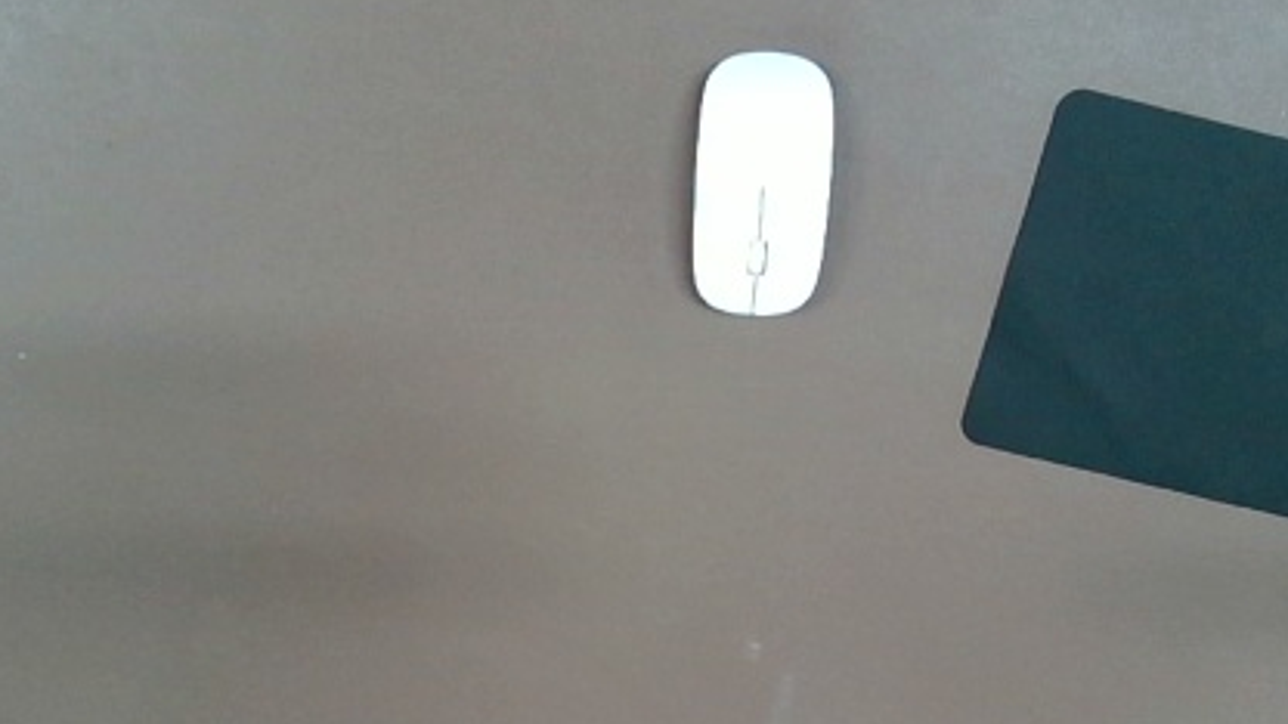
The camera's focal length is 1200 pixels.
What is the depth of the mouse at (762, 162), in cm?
51.1
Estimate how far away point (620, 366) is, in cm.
55.7
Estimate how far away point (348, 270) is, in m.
0.55
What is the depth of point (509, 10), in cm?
51.8
